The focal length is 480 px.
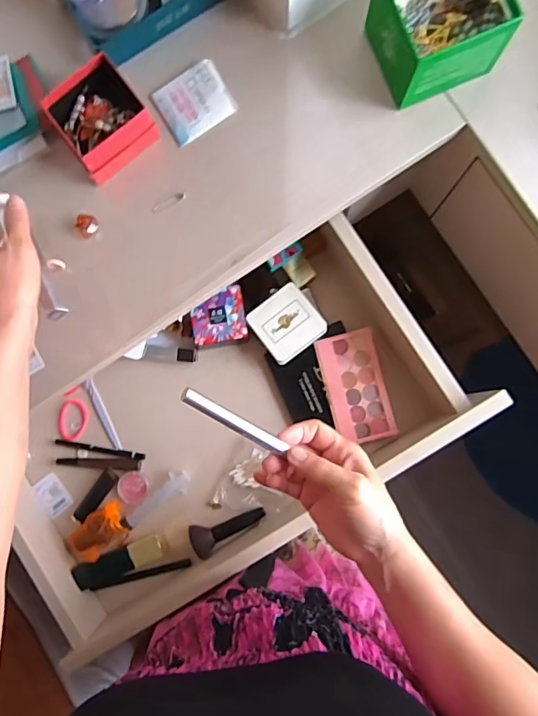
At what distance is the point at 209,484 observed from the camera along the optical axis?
62.6 centimetres

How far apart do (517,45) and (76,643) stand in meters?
0.83

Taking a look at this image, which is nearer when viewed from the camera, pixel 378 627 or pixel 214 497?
pixel 378 627

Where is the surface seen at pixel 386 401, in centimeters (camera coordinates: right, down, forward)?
(14.3, 6.3, 61.4)

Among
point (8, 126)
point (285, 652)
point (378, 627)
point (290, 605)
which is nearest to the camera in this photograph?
point (285, 652)

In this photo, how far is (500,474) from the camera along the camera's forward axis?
144.9 centimetres

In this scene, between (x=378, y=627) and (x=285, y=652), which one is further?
(x=378, y=627)

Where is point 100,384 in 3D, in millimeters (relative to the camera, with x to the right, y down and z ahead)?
(-234, 43, 638)

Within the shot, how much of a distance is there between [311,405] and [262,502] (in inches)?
5.64

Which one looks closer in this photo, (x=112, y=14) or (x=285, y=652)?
(x=285, y=652)

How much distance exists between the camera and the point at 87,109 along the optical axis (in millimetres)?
541

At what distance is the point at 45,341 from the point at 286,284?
30.1 cm

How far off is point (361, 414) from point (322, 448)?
9.13 inches

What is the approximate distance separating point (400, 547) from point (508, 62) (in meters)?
0.51

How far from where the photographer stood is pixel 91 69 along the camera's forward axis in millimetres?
523

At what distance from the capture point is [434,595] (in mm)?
353

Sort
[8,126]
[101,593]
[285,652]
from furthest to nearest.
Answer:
[101,593] → [8,126] → [285,652]

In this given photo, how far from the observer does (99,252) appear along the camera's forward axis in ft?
1.79

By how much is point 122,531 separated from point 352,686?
42.4 cm

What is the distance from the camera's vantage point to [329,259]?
65.4 cm

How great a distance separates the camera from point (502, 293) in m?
0.68

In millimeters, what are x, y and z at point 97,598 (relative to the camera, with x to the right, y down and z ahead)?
(-239, 336, 608)

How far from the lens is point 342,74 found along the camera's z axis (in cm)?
57.8
